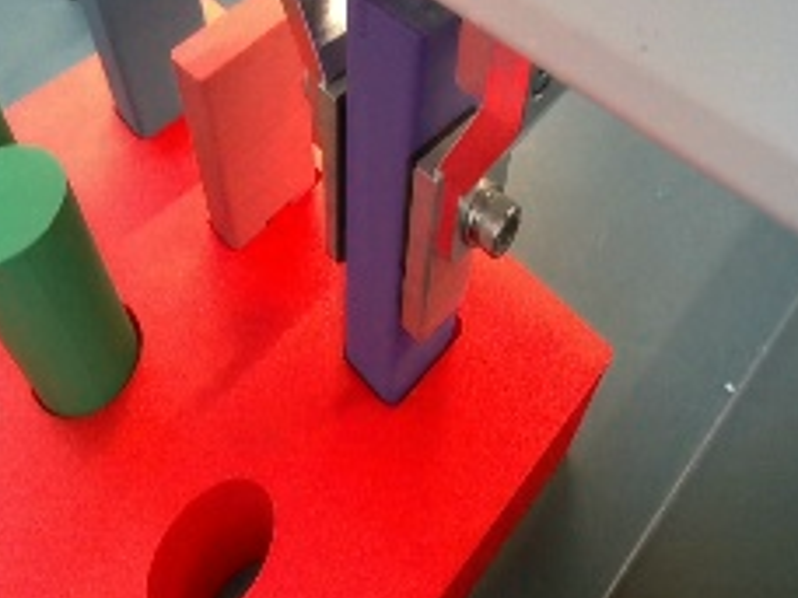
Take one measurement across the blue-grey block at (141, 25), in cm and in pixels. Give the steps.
Actual size ≈ 3.9 cm
Edge pixels: (97, 40), (200, 6)
Size in pixels = √((200 − 97)² + (40 − 6)²) = 108 px
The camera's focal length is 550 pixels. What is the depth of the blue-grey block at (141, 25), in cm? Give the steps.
Distance = focal length × actual size / size in pixels = 550 × 3.9 / 108 = 19.9 cm
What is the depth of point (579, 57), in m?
0.06
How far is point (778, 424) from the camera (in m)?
0.17
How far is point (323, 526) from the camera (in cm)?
14.9
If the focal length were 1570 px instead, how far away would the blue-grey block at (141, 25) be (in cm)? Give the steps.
Distance = focal length × actual size / size in pixels = 1570 × 3.9 / 108 = 56.7 cm
